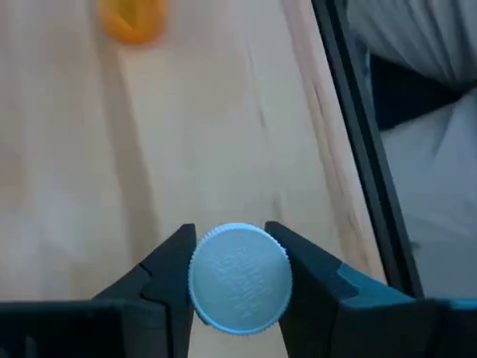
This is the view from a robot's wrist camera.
from the camera's view, the white cap at (240, 276) is, relative to the small orange medicine bottle, on the right.
the white cap at (240, 276) is the destination; in depth from the camera, the small orange medicine bottle goes closer
Sliding the small orange medicine bottle over to the white cap at (240, 276) would move it in the image in this vertical direction: down.
